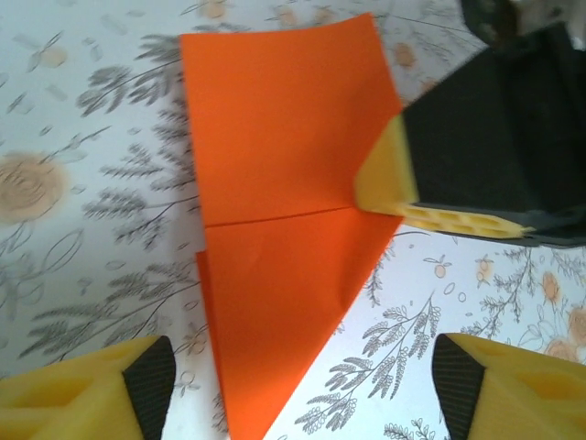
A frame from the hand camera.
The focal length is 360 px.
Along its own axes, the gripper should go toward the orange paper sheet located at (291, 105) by zero centimetres to the left and four centimetres up.
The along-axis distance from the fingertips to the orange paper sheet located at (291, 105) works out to thirteen centimetres.
